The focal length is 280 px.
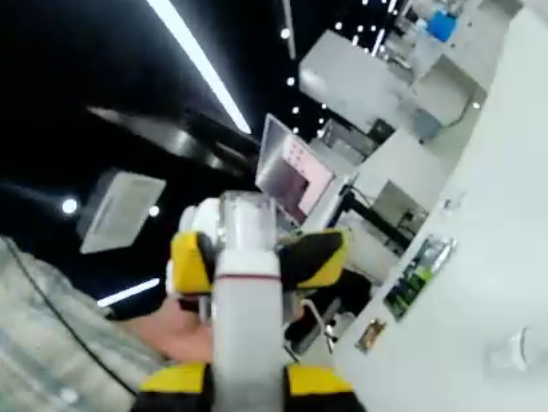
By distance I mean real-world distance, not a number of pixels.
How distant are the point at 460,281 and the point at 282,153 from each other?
0.536m

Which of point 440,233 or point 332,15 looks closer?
point 440,233

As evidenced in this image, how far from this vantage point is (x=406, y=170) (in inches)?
74.00

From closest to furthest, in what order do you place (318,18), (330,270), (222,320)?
(222,320) < (330,270) < (318,18)

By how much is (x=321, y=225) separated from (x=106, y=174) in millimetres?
2372

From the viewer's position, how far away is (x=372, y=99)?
13.517 ft

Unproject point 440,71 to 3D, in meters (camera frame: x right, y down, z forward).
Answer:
(2.160, -1.786, 2.843)

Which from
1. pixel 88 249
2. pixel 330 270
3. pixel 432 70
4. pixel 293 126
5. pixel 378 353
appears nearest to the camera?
pixel 330 270

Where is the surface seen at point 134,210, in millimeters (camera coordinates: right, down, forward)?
(-1498, 22, 2758)

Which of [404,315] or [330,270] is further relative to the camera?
[404,315]

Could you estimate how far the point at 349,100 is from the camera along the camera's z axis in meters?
4.393

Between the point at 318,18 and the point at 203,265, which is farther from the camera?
the point at 318,18

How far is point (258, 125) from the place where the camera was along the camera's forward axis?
5.131 m

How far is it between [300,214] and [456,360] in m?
0.679

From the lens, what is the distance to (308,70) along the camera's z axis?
435.7cm

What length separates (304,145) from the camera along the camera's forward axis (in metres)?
0.647

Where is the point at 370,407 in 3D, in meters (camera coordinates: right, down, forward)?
(0.127, 0.240, 0.264)

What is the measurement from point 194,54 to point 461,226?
8.103ft

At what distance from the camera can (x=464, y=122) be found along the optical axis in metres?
2.741

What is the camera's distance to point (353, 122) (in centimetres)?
490.6

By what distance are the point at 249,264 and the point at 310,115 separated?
6.007 metres

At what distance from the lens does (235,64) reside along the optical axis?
3.454 metres

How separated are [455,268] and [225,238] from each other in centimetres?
34.7
